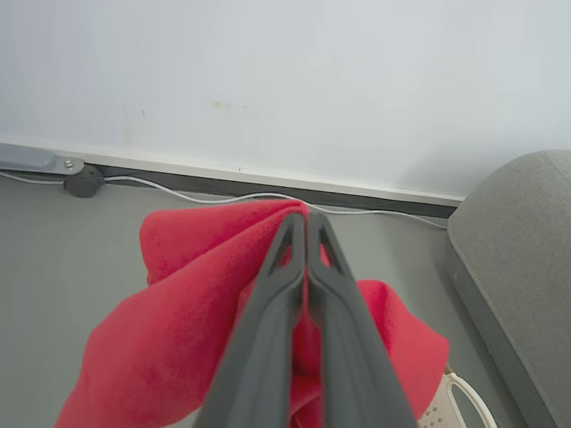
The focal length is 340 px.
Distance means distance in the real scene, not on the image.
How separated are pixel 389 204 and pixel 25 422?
0.662 metres

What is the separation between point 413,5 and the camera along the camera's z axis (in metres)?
0.445

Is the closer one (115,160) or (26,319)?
(26,319)

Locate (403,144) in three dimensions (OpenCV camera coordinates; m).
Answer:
(0.217, -0.128, 0.623)

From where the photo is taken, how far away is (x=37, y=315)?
1.365ft

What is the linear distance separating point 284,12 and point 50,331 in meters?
0.487

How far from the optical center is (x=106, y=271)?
1.567 feet

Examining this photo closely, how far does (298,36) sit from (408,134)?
270mm

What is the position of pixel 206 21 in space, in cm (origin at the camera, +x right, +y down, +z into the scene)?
(-10.0, -24.4, 42.7)

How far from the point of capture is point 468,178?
713mm

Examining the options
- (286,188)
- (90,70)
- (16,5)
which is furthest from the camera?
(286,188)

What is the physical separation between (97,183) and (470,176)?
2.319 feet

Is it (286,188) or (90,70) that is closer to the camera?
(90,70)

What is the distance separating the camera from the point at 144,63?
0.455 m

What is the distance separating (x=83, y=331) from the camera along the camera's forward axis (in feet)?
1.380

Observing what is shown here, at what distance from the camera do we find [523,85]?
561 millimetres

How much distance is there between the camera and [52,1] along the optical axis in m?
0.383

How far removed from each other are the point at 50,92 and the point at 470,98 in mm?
645

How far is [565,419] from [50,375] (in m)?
0.597

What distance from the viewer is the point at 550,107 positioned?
600mm

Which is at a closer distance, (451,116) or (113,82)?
(113,82)

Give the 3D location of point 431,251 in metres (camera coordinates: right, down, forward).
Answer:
(0.297, 0.075, 0.692)

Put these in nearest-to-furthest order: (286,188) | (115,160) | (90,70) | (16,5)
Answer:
(16,5), (90,70), (115,160), (286,188)
